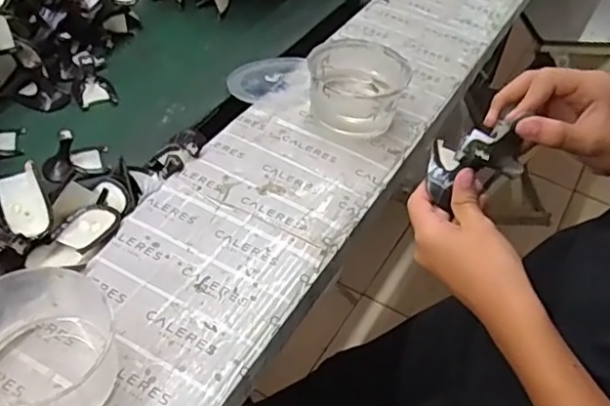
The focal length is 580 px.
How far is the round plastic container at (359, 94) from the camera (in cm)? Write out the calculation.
Edges: (309, 77), (411, 77)
True size ≈ 12.0 cm
Apparent size = 411 - 309 = 102 px
Depth = focal length · true size / apparent size = 580 · 12.0 / 102 = 68.2 cm
